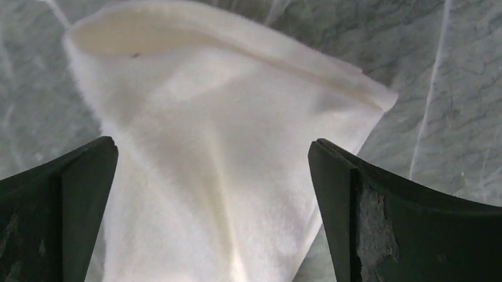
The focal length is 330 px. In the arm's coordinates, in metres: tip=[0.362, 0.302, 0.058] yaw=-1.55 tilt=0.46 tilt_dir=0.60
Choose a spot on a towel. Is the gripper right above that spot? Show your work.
Towel: at (213, 96)
Spot straight below the gripper: (232, 110)
Offset right in the picture ≈ -0.010 m
Offset up in the picture ≈ 0.007 m
Picture right, in the arm's axes = (cos(yaw), sin(yaw)) = (cos(-1.55), sin(-1.55)) = (0.021, -1.000)
Picture up, in the arm's axes = (-sin(yaw), cos(yaw)) = (1.000, 0.021)
Move = offset right * picture right + offset up * picture up = -0.010 * (0.021, -1.000) + 0.007 * (1.000, 0.021) = (0.007, 0.010) m
New position = tip + move = (0.362, 0.302) + (0.007, 0.010) = (0.369, 0.312) m
Distance to move = sqrt(0.007^2 + 0.010^2) = 0.012 m
Lined up (within 0.02 m)? 0.012 < 0.02, so yes
